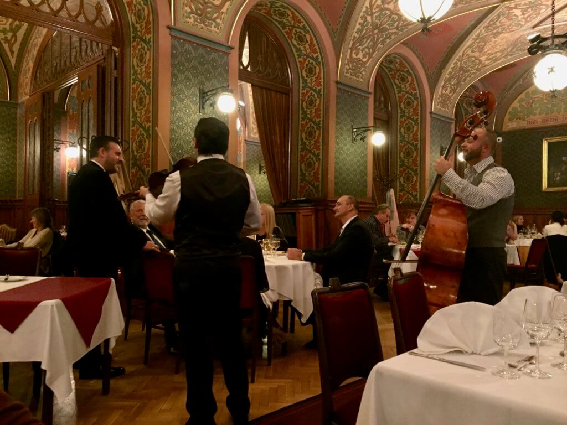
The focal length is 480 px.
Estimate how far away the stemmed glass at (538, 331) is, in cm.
146.8
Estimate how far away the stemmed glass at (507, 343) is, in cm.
132.8
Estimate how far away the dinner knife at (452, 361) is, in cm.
131.0
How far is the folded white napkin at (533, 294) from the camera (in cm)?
183.8
